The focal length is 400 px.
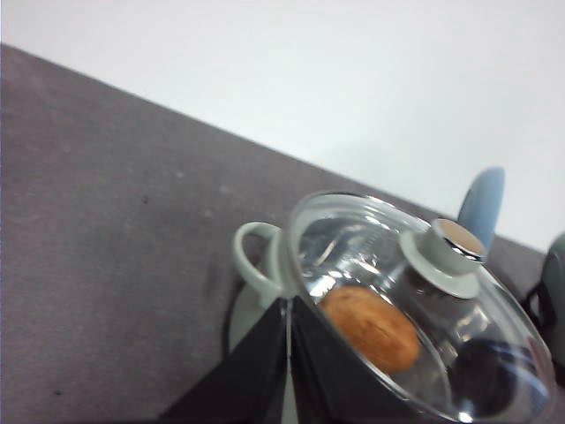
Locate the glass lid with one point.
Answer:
(415, 309)

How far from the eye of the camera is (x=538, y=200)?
0.937m

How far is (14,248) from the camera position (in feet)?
1.186

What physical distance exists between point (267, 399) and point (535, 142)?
0.937 meters

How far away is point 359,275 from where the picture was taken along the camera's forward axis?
438 millimetres

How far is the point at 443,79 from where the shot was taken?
746 millimetres

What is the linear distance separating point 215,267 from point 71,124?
11.68 inches

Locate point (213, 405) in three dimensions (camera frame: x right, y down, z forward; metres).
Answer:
(-0.015, 0.035, 0.073)

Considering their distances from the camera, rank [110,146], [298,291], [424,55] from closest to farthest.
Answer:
[298,291], [110,146], [424,55]

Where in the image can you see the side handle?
(252, 260)

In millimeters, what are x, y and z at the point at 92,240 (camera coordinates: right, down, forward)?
(-204, 30, 407)

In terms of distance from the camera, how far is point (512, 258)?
88.9 cm

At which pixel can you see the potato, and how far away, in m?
(370, 329), 0.343 m

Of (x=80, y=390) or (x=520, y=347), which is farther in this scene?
(x=520, y=347)

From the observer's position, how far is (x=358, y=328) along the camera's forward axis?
34.5 cm

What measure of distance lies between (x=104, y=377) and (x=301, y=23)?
587mm

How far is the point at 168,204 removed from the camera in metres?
0.506

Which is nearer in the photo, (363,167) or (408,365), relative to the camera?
(408,365)

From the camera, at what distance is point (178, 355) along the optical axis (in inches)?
13.81

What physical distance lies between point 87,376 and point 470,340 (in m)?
0.343
